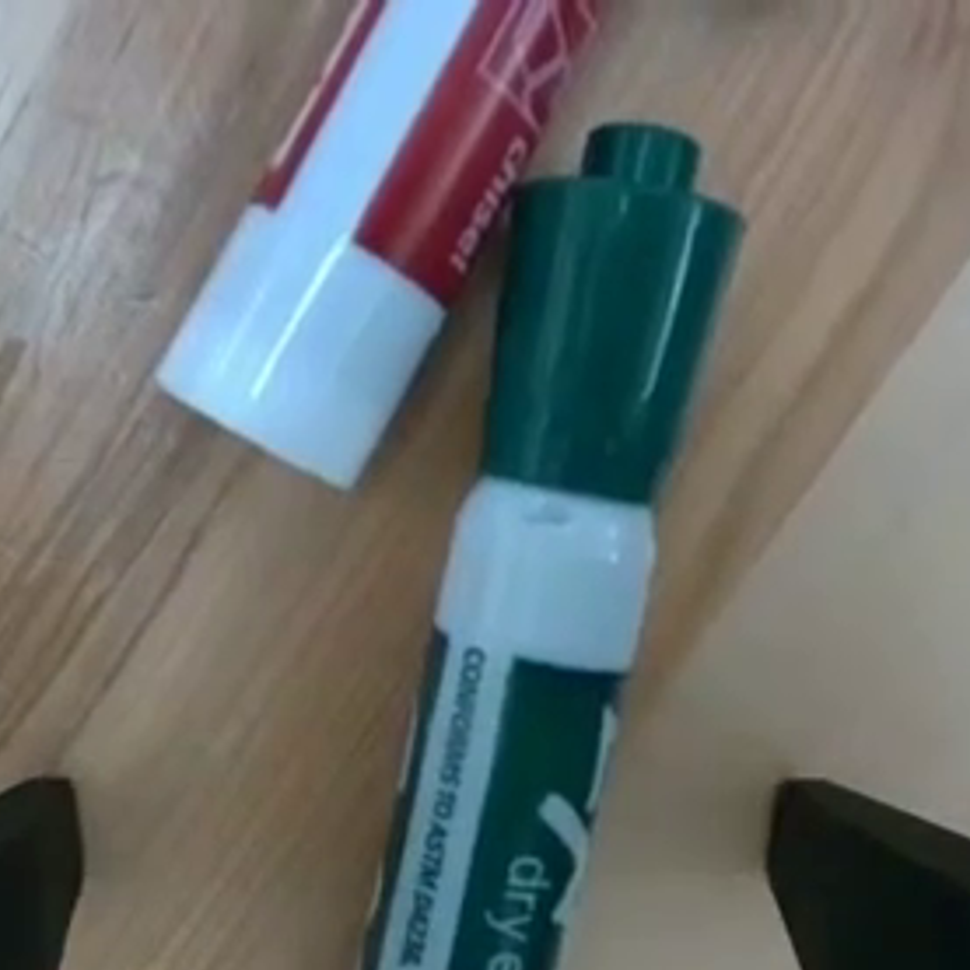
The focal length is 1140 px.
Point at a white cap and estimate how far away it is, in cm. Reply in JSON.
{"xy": [295, 355], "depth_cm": 8.5}
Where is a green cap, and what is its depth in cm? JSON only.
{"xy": [621, 243], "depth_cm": 8.2}
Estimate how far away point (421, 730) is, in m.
0.093
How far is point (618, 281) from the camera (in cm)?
8.3
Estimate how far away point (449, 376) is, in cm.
9.8
